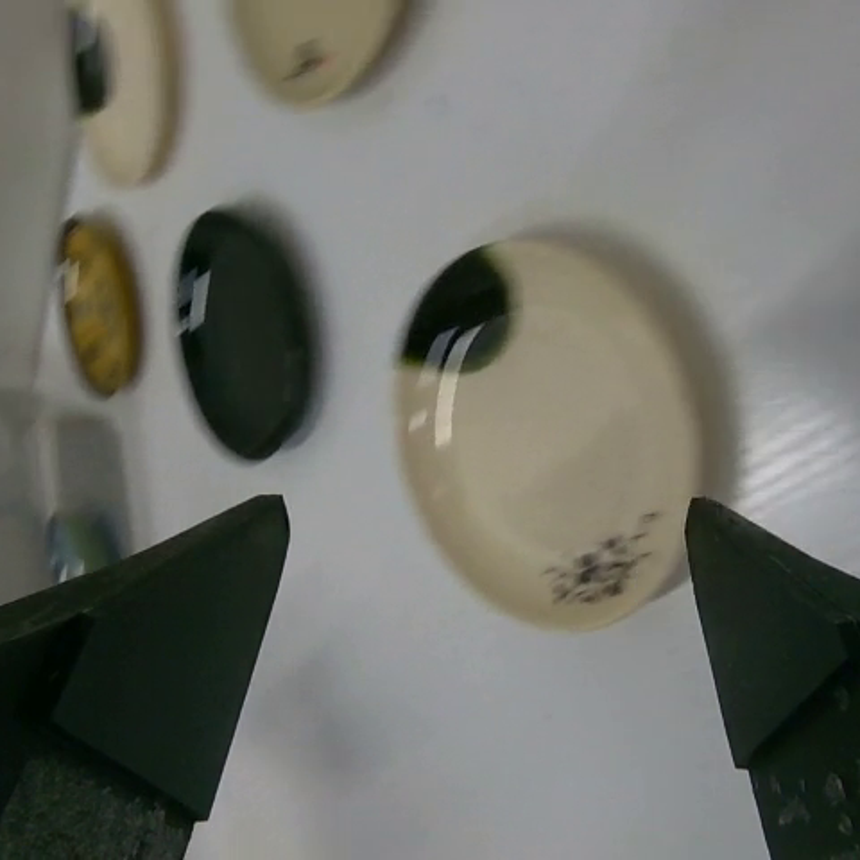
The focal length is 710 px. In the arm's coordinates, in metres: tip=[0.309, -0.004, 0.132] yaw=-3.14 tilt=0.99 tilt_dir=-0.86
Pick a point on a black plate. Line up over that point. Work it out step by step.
Black plate: at (240, 309)
Where the gripper would land: (748, 437)
Gap right in the picture ≈ -0.334 m
Gap up in the picture ≈ 0.037 m
Picture right, in the arm's axes = (cos(yaw), sin(yaw)) = (cos(-3.14), sin(-3.14)) = (-1.000, -0.002)
Picture up, in the arm's axes = (-sin(yaw), cos(yaw)) = (0.002, -1.000)
Move = gap right × picture right + gap up × picture up = -0.334 × (-1.000, -0.002) + 0.037 × (0.002, -1.000) = (0.334, -0.036) m
New position = tip + move = (0.309, -0.004) + (0.334, -0.036) = (0.643, -0.040) m
Distance to move = √(0.334² + (-0.036)²) = 0.336 m
Lined up before moving (within 0.02 m)? 0.336 ≥ 0.02, so no
